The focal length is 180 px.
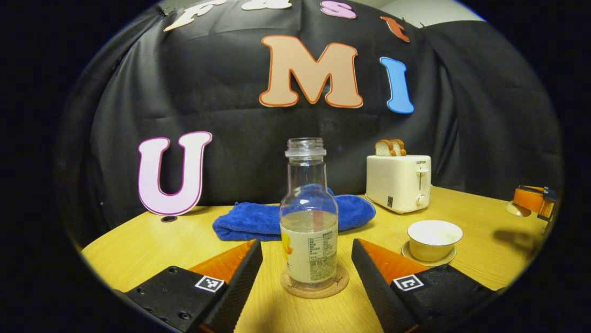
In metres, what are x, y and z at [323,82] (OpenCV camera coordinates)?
(0.092, -0.335, 0.534)

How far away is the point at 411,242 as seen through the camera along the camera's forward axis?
0.553 feet

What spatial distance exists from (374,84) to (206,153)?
68.7 centimetres

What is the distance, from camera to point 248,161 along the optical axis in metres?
0.553

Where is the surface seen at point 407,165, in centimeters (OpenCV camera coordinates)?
(27.0, -0.2, 35.5)

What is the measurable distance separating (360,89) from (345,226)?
0.546 m

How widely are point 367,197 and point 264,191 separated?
0.349 m

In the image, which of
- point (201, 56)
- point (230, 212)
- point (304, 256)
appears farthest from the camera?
point (201, 56)

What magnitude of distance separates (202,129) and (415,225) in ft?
2.091

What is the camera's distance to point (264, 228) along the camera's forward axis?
0.287 metres

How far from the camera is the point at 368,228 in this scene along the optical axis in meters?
0.314

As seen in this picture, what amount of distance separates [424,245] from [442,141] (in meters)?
0.671

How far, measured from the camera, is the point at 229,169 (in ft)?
1.802

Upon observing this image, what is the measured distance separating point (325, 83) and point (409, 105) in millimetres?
375

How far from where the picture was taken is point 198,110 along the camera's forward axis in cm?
51.7

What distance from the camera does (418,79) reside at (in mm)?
552

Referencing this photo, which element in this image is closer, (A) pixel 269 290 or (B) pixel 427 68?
(A) pixel 269 290

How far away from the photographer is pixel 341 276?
0.559 feet

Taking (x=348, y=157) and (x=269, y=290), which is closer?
(x=269, y=290)

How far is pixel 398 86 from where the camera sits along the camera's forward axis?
55.4cm

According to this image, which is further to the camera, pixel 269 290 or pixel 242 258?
pixel 269 290

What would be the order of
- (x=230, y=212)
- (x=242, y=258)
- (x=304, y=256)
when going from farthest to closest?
(x=230, y=212) > (x=304, y=256) > (x=242, y=258)

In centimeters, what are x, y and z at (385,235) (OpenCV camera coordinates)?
(16.9, 15.1, 27.3)
